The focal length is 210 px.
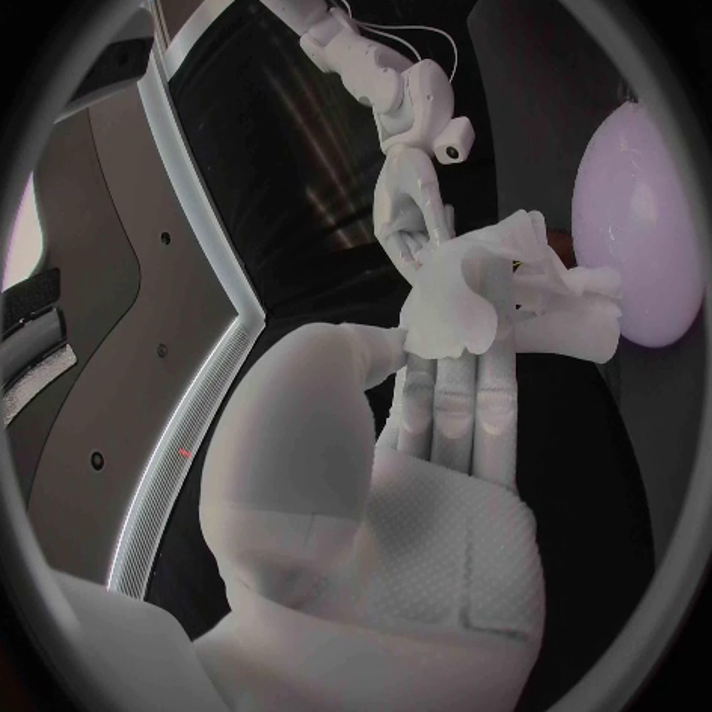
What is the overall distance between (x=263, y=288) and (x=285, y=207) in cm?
53.2

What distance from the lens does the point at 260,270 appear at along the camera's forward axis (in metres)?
1.326

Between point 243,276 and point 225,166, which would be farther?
point 243,276

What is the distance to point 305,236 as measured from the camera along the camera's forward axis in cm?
114.0

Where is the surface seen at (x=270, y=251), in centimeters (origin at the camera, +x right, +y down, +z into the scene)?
(-56.4, -55.6, 122.6)

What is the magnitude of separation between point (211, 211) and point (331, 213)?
0.864 meters

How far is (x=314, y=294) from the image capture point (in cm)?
132.5

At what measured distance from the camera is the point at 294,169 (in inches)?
36.93

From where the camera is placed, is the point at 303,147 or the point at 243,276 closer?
the point at 303,147

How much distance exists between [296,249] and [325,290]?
28.0cm

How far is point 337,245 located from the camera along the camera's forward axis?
3.741 feet

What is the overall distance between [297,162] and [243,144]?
384mm

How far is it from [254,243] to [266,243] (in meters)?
0.103

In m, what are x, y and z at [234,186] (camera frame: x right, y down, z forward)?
(-0.781, -0.874, 1.014)

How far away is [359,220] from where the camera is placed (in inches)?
41.32

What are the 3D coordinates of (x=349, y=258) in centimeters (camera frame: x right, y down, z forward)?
(-4.1, -46.2, 116.6)

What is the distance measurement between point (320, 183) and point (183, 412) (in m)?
1.290

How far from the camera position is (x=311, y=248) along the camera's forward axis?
3.848 ft

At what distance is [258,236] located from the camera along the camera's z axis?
1.184 metres

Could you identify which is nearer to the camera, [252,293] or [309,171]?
[309,171]

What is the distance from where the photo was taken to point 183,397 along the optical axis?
93.5cm
